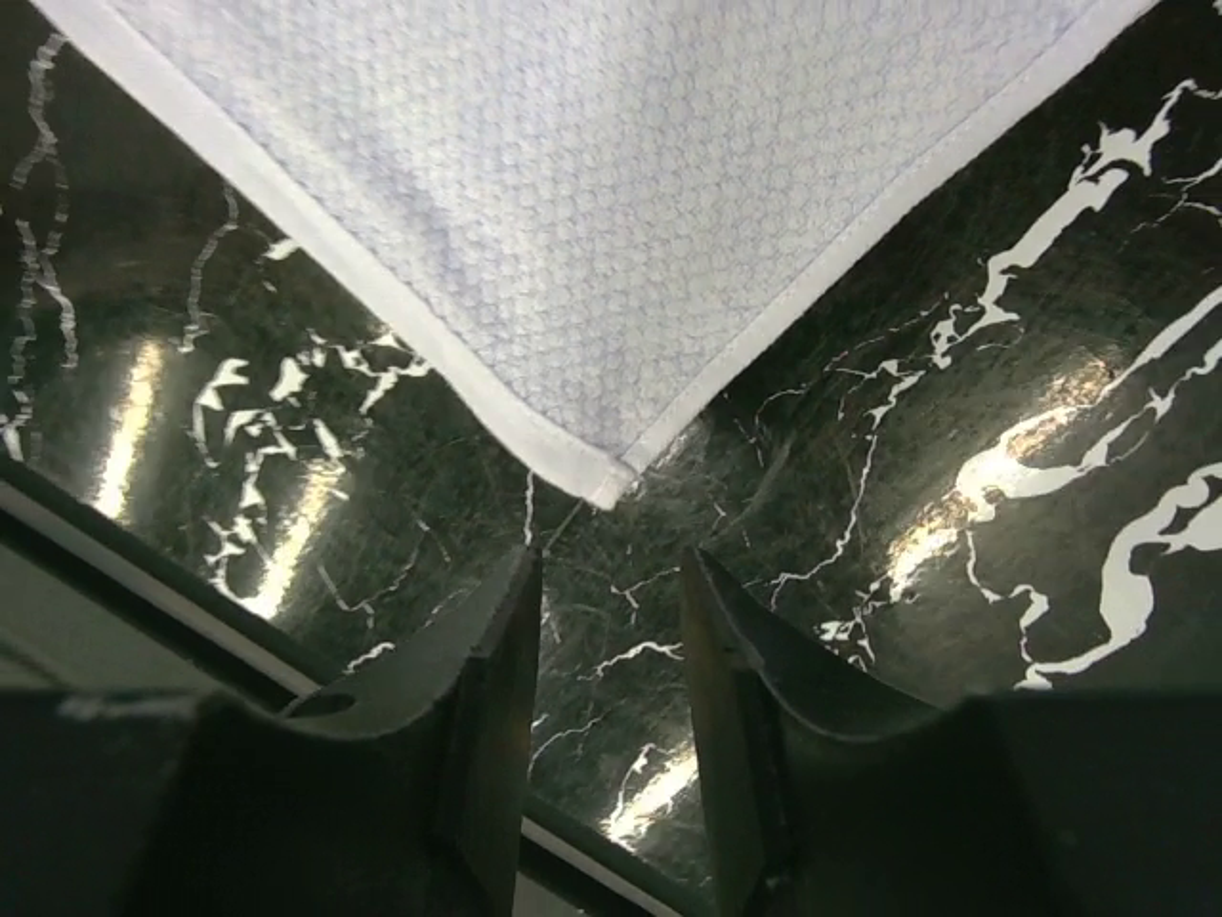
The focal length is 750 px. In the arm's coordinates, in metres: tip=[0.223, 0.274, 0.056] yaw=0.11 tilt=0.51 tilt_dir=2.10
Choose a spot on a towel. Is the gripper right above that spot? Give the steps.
Towel: at (611, 191)
Spot straight below the gripper: (655, 466)
Offset right in the picture ≈ -0.010 m
Offset up in the picture ≈ 0.067 m
Picture right, in the arm's axes = (cos(yaw), sin(yaw)) = (cos(0.11), sin(0.11)) = (0.994, 0.110)
Picture up, in the arm's axes = (-sin(yaw), cos(yaw)) = (-0.110, 0.994)
Move = offset right · picture right + offset up · picture up = -0.010 · (0.994, 0.110) + 0.067 · (-0.110, 0.994) = (-0.017, 0.065) m
Goal = tip + move = (0.223, 0.274) + (-0.017, 0.065) = (0.206, 0.339) m
Length of the move = √((-0.017)² + 0.065²) = 0.067 m
Lined up (within 0.02 m)? 0.067 ≥ 0.02, so no
